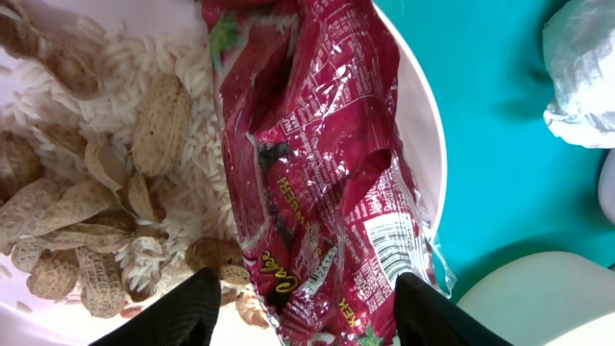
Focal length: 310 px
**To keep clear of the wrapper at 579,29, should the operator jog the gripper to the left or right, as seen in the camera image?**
left

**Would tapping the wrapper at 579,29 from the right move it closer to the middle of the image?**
yes

